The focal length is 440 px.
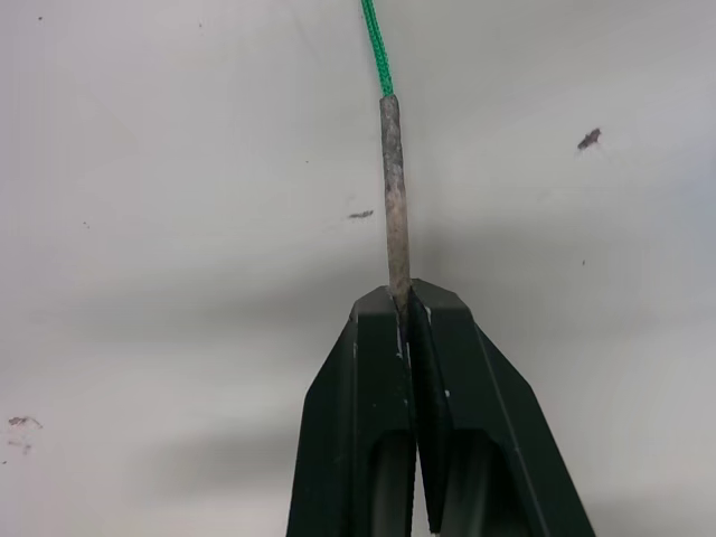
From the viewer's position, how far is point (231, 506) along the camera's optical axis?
3.86 inches

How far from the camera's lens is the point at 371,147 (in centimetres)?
10.4

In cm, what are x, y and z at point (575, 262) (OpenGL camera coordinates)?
(5.0, 0.1, -10.1)

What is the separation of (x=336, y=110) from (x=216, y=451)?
0.278 feet

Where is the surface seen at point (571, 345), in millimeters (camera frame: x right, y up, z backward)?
(48, -18, -98)

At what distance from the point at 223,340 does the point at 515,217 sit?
0.243 feet

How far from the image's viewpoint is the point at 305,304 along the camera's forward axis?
0.102m

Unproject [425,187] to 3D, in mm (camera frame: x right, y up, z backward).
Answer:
(16, 18, -102)

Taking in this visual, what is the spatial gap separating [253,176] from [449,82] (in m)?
0.052

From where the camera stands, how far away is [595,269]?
0.331ft

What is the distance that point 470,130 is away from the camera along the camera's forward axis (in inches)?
4.07

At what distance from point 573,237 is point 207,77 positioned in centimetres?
9.6

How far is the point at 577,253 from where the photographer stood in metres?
0.101

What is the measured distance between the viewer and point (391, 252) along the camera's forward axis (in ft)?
0.328

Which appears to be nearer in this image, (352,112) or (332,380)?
(332,380)

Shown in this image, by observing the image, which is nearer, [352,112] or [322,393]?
[322,393]

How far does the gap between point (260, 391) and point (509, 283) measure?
2.46 inches

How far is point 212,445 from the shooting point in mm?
101

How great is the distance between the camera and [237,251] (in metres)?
0.104

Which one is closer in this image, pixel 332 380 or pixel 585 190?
pixel 332 380

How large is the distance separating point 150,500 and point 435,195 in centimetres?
9.6
